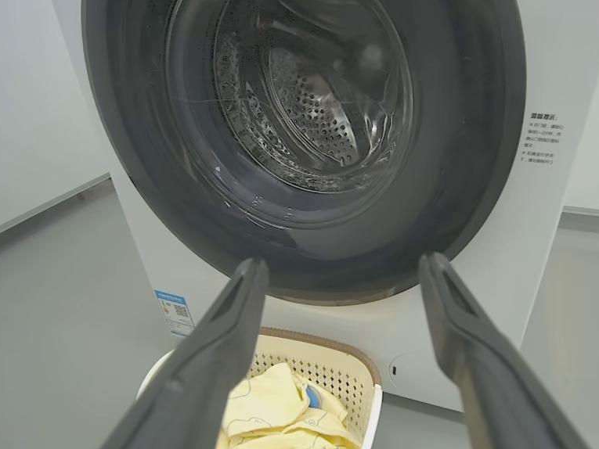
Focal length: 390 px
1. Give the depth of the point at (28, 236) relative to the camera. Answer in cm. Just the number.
117.8
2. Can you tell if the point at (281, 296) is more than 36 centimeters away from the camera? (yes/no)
Yes
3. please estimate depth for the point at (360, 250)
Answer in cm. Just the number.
42.5
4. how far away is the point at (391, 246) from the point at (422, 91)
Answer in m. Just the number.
0.157
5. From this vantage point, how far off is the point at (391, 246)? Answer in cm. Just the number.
40.0
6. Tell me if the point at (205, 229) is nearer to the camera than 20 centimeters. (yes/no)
No
